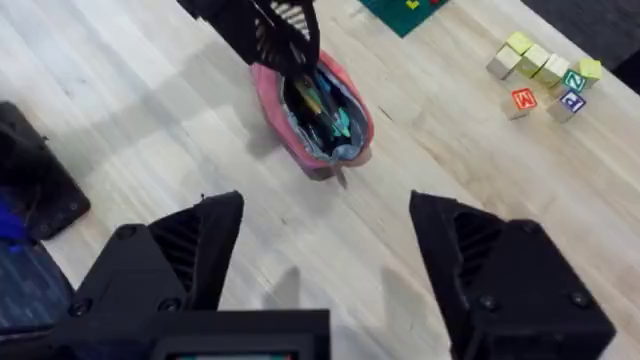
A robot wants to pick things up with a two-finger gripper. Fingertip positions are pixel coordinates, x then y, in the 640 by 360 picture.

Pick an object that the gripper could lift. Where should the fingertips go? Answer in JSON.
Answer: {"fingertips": [[504, 86], [526, 128]]}

